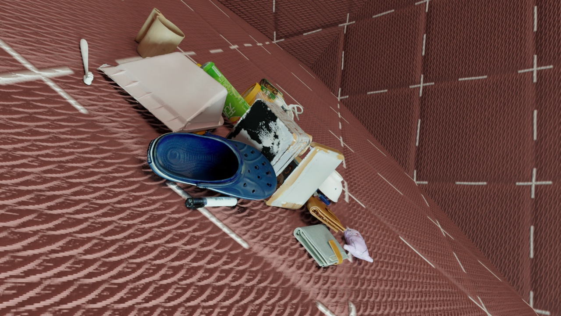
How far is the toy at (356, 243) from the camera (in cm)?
101.8
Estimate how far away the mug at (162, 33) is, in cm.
106.5
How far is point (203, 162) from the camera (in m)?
0.666
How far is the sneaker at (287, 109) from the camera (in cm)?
103.0
